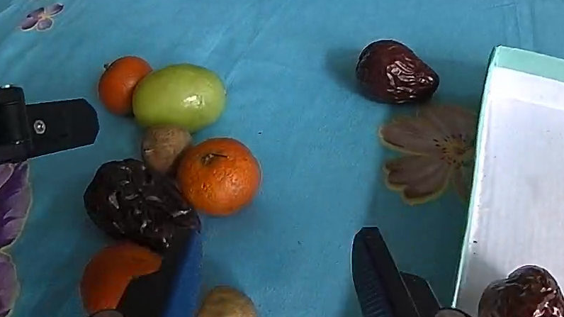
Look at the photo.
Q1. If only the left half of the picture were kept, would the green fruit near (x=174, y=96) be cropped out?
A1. no

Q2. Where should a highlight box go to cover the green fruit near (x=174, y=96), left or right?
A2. left

